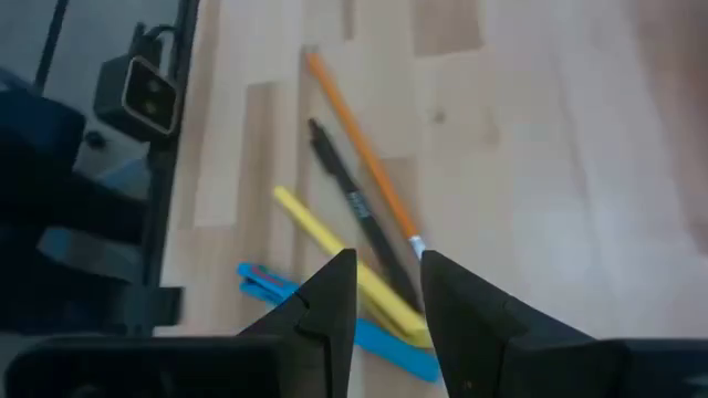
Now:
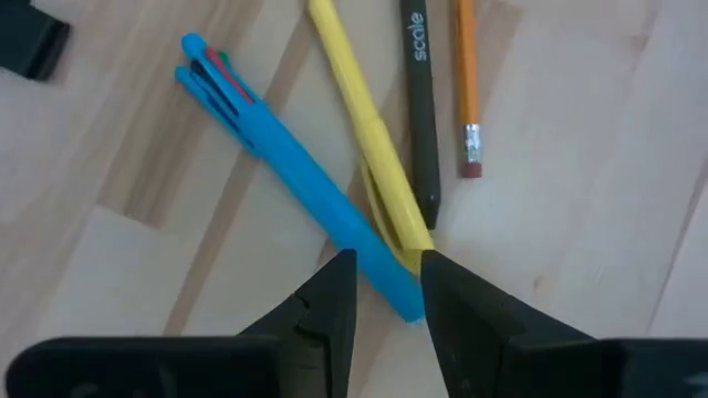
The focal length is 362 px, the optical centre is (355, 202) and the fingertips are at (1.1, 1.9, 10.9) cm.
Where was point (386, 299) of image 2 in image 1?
[403, 369]
